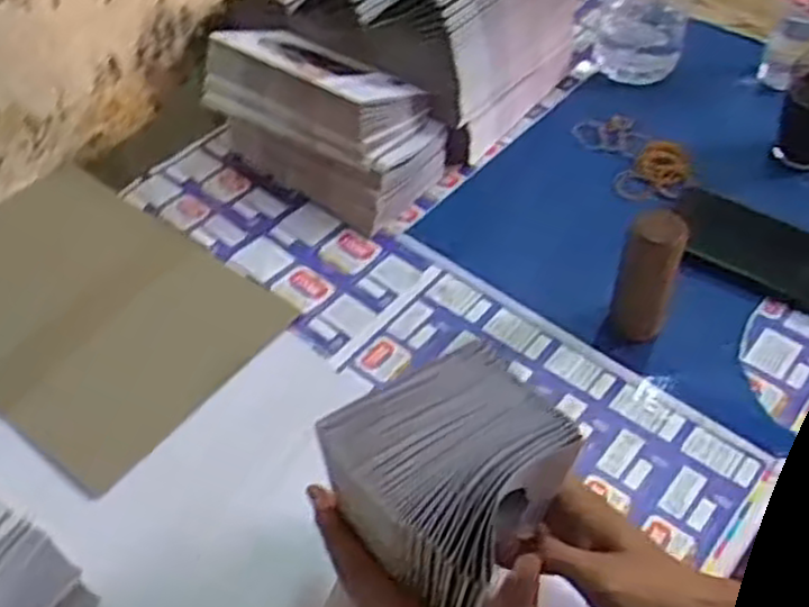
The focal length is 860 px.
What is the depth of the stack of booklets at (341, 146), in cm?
75.8
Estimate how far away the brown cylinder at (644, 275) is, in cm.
62.7
